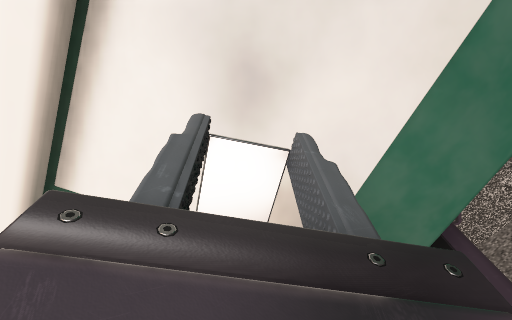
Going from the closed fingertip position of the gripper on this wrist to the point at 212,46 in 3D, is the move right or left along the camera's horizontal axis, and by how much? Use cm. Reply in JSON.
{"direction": "left", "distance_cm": 3.1}

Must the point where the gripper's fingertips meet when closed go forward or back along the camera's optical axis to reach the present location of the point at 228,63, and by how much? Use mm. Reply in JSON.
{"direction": "forward", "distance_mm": 59}

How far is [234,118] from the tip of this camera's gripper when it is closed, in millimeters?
86

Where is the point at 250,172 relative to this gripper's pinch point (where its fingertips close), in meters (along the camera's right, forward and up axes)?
(0.000, 0.007, -0.019)

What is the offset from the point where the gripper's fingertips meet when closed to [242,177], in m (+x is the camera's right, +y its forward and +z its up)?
(-0.005, 0.009, -0.023)

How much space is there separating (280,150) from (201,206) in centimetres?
6.7

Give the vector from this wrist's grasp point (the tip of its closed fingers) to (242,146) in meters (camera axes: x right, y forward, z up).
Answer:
(-0.005, -0.002, -0.003)

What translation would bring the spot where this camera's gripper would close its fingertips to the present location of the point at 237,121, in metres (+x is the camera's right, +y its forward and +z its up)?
(-0.013, 0.082, 0.023)

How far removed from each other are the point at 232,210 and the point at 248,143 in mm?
52

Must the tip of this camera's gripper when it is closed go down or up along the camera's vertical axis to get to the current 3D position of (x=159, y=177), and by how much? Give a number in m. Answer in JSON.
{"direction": "down", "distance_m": 0.018}

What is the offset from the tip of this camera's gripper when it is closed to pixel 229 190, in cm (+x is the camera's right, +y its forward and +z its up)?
(-1.4, 1.3, -3.2)

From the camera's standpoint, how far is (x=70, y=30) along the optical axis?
0.731ft

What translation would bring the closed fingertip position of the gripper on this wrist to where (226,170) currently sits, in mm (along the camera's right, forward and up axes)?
(-15, 6, -18)

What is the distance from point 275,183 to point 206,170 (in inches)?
1.80

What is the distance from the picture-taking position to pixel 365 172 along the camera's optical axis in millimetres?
297

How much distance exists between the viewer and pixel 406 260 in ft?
0.247

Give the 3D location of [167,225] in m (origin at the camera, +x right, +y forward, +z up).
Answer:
(-0.020, 0.068, -0.015)

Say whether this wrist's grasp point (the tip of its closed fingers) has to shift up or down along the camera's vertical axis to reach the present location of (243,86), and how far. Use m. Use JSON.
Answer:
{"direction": "up", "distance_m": 0.051}

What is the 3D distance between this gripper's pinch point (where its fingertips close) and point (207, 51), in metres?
0.100

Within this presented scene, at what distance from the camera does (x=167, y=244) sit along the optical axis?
63mm
